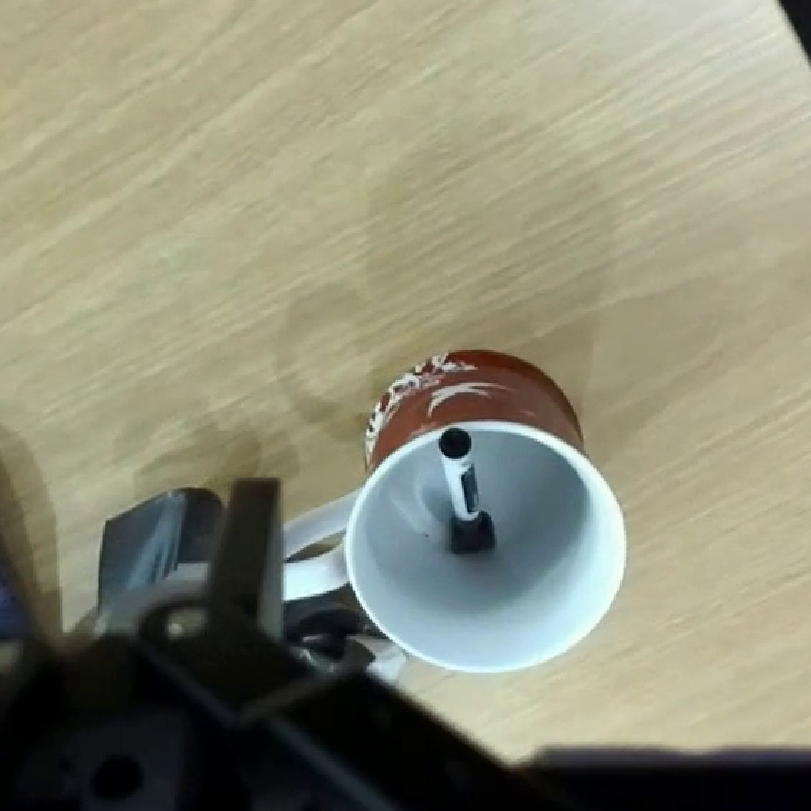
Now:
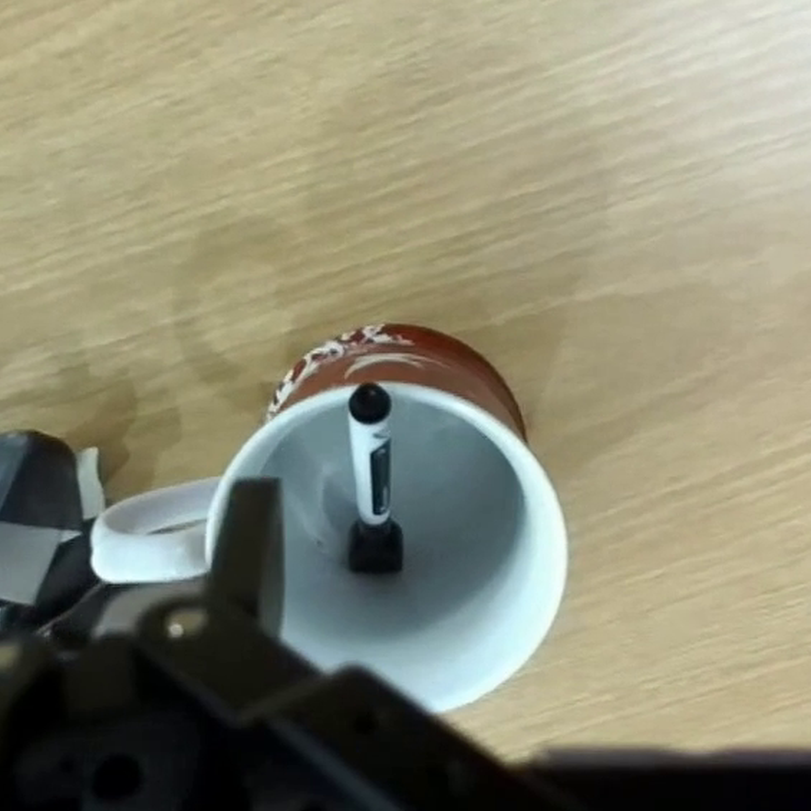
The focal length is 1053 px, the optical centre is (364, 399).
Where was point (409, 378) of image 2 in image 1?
[480, 412]
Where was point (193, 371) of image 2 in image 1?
[300, 414]
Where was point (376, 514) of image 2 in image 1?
[469, 513]
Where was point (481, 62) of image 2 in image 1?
[492, 130]
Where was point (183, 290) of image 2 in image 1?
[280, 353]
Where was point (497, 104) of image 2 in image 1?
[510, 161]
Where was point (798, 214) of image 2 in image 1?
[775, 206]
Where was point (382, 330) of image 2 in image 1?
[448, 359]
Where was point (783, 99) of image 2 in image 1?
[746, 116]
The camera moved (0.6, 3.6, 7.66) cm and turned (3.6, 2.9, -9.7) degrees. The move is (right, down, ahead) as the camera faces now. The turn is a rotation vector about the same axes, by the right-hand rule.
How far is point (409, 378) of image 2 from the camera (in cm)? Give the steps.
Match in image 1: (480, 412)
Lens distortion: small
With the camera's turn undone = (480, 412) rotated by (-3.6, -2.9, 9.7) degrees = (417, 493)
Shift in y = 493 - 378 = 115 px
Pixels from centre = 493 - 399 = 94 px
Depth = (focal length * move down - pixels from centre * move ahead) / shift = (1053 * 3.6 - 94 * 7.66) / 115 = (3790.8 - 720.04) / 115 = 3070.76 / 115 = 26.7 cm
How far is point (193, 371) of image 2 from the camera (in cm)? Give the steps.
Match in image 1: (300, 414)
Lens distortion: small
With the camera's turn undone = (300, 414) rotated by (-3.6, -2.9, 9.7) degrees = (239, 465)
Shift in y = 465 - 371 = 94 px
Pixels from centre = 465 - 399 = 66 px
Depth = (focal length * move down - pixels from centre * move ahead) / shift = (1053 * 3.6 - 66 * 7.66) / 94 = (3790.8 - 505.56) / 94 = 3285.24 / 94 = 34.9 cm
